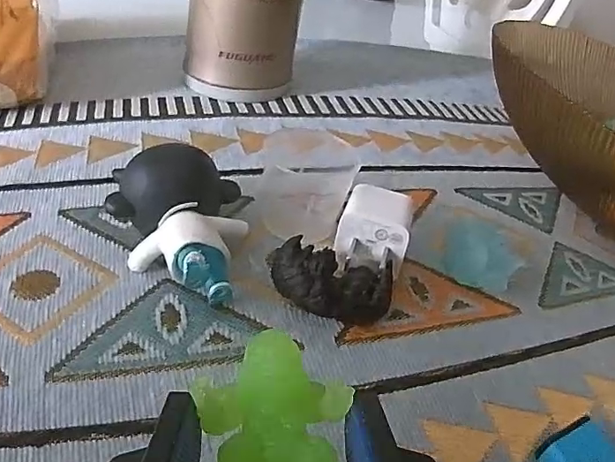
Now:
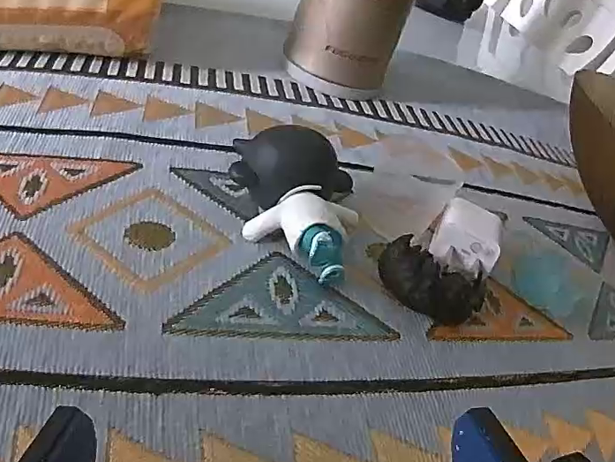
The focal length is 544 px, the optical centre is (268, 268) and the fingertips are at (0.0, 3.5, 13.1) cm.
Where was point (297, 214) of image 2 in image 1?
[173, 236]
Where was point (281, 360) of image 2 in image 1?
[167, 394]
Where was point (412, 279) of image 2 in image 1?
[304, 283]
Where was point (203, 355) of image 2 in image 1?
[85, 400]
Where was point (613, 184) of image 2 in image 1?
[551, 135]
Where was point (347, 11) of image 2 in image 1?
[232, 12]
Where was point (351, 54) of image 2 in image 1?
[246, 55]
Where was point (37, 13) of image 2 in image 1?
out of view
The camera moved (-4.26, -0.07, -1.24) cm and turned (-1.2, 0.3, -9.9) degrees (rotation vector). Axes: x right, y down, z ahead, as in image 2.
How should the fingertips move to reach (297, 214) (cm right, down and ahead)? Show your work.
Same point in image 1: (173, 236)
Lens distortion: small
With the camera's turn undone = (173, 236) rotated by (1.2, -0.3, 9.9) degrees = (178, 208)
Disparity in x = 178 - 297 = -119 px
Pixels from centre = 178 - 268 = -90 px
Depth = (focal length * move right - pixels from centre * move ahead) / disparity = (544 * (-4.26) - (-90) * (-1.24)) / (-119) = (-2317.44 - 111.6) / (-119) = -2429.04 / (-119) = 20.4 cm
Right of the camera = (x - centre x) * depth / focal length = (297 - 268) * 20.4 / 544 = 1.1 cm
Down from the camera = (y - centre y) * depth / focal length = (214 - 268) * 20.4 / 544 = -2.0 cm
Offset = (right, down, depth) - fingertips = (1.1, -2.0, 20.4) - (0.0, 3.5, 13.1) = (1.1, -5.5, 7.3) cm
Would the fingertips close on that exact spot? no
